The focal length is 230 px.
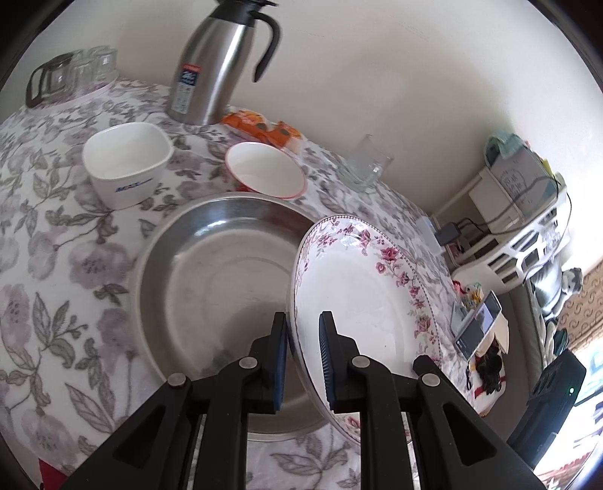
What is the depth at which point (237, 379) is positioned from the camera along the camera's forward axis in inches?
2.65

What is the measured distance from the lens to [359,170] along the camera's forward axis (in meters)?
0.451

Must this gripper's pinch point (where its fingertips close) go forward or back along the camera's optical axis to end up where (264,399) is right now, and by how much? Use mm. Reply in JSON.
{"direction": "back", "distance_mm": 67}

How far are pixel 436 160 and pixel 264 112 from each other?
0.517 m

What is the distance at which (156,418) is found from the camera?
0.049 metres

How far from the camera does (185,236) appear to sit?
0.195m

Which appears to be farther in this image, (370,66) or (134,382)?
(370,66)

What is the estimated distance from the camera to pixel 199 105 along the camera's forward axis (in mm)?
318

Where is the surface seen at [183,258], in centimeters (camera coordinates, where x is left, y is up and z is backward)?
(10.6, 0.1, -19.2)

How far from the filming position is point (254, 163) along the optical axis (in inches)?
12.58

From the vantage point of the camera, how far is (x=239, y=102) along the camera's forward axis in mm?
467

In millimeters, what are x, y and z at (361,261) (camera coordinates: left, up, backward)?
(-55, -2, -204)

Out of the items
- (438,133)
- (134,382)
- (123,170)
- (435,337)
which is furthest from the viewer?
(438,133)

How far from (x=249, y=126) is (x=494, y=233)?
0.683 m

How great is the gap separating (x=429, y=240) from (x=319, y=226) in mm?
526

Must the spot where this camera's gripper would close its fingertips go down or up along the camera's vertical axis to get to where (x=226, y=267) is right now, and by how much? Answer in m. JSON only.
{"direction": "up", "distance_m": 0.026}

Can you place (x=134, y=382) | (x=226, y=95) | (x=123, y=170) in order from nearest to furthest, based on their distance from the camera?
1. (x=134, y=382)
2. (x=123, y=170)
3. (x=226, y=95)

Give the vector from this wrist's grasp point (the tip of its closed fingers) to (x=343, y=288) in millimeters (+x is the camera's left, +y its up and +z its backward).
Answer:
(-34, 12, -47)

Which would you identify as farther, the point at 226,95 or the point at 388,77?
the point at 388,77

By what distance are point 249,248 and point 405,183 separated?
0.615 meters

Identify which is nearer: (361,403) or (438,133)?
(361,403)

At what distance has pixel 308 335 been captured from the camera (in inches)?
5.25

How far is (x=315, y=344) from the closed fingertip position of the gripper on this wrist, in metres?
0.020

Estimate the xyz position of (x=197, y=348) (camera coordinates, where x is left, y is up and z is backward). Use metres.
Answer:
(0.083, -0.072, -0.163)

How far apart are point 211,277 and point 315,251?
0.101m

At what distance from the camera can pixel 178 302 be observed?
0.172m

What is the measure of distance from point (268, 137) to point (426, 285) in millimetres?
440
